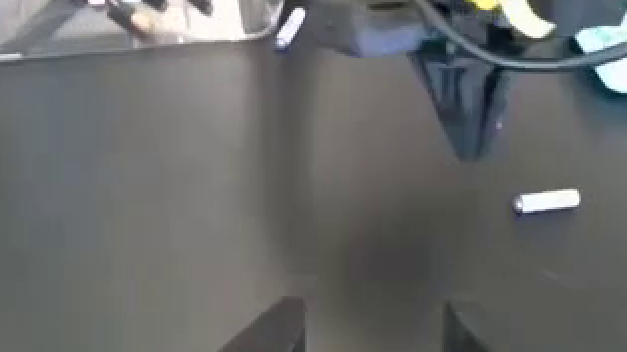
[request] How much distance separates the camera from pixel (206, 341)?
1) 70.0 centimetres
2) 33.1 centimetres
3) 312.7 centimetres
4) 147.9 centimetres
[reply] 2
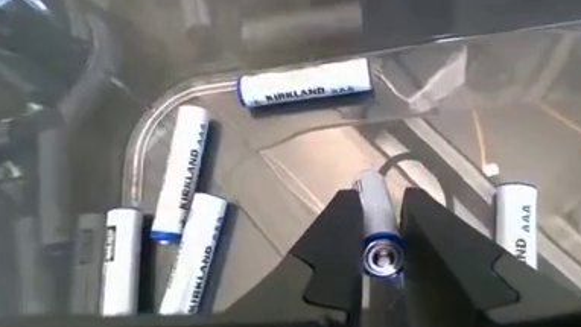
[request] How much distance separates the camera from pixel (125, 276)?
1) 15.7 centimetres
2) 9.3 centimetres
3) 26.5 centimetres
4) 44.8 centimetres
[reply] 1
